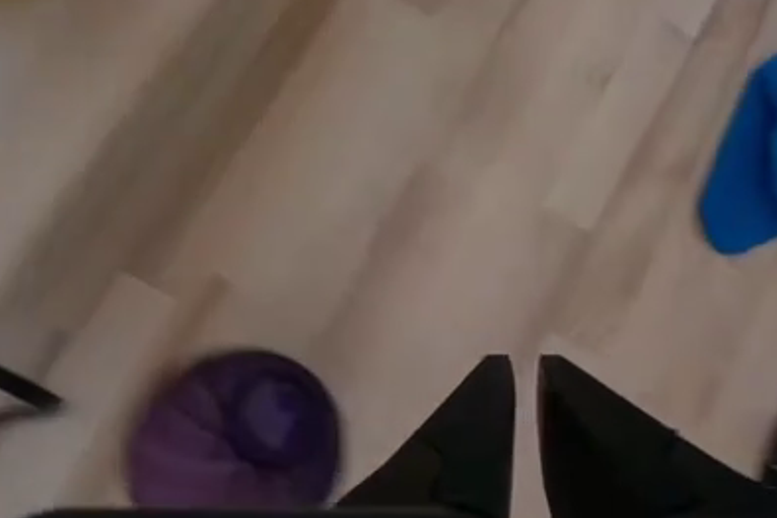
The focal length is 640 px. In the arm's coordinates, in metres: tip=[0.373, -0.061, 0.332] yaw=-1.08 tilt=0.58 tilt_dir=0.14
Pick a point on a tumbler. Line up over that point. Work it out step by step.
Tumbler: at (233, 426)
Where the gripper would land: (375, 401)
Gap right in the picture ~ -0.090 m
Gap up in the picture ~ -0.016 m
Picture right, in the arm's axes = (cos(yaw), sin(yaw)) = (cos(-1.08), sin(-1.08)) = (0.471, -0.882)
Picture up, in the arm's axes = (-sin(yaw), cos(yaw)) = (0.882, 0.471)
Move = gap right * picture right + gap up * picture up = -0.090 * (0.471, -0.882) + (-0.016) * (0.882, 0.471) = (-0.057, 0.072) m
Goal = tip + move = (0.373, -0.061) + (-0.057, 0.072) = (0.316, 0.011) m
Distance to move = sqrt((-0.057)**2 + 0.072**2) = 0.092 m
Lined up already (within 0.02 m)? 0.092 >= 0.02, so no
